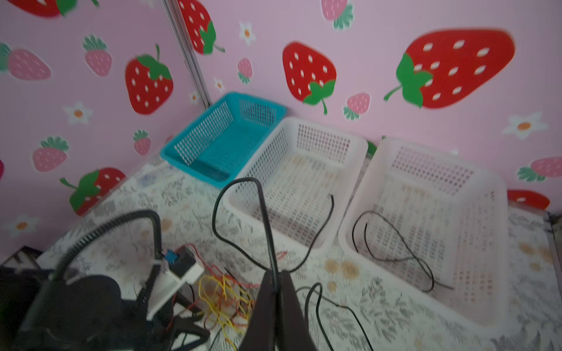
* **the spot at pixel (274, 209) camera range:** 546 mm
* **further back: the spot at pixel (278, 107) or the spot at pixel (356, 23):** The spot at pixel (278, 107)
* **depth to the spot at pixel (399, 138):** 581 mm
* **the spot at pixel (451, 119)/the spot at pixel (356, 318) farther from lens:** The spot at pixel (451, 119)
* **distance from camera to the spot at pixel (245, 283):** 447 mm
